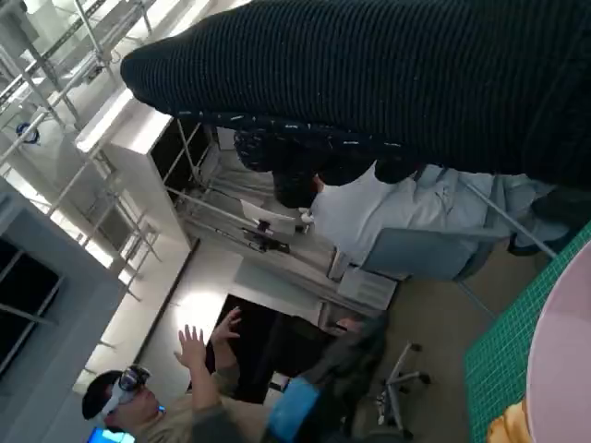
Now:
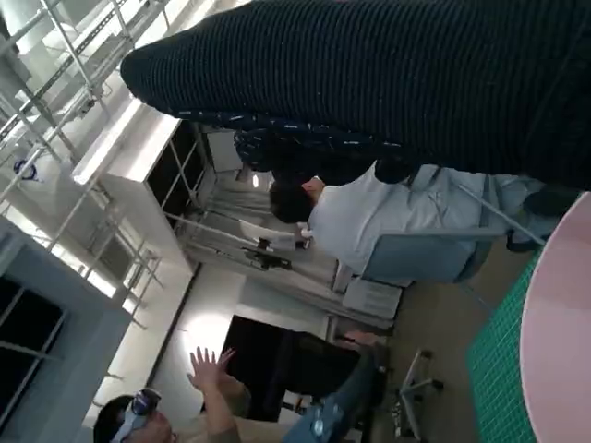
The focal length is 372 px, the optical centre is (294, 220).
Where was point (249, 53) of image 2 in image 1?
moved
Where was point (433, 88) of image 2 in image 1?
on the gripper
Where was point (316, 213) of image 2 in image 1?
[319, 201]
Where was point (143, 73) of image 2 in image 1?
on the gripper
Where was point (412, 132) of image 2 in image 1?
on the gripper
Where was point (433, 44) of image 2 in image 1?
on the gripper
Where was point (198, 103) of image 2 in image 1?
on the gripper
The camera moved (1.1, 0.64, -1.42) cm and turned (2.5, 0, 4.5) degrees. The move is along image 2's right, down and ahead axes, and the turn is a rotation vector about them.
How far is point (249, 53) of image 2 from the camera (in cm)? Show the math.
Match in image 1: it moved, so can't triangulate
Estimated depth ~ 7.4 cm
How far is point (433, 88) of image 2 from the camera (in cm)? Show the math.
Match in image 1: it moves with the camera, so can't triangulate
Estimated depth ~ 6.4 cm
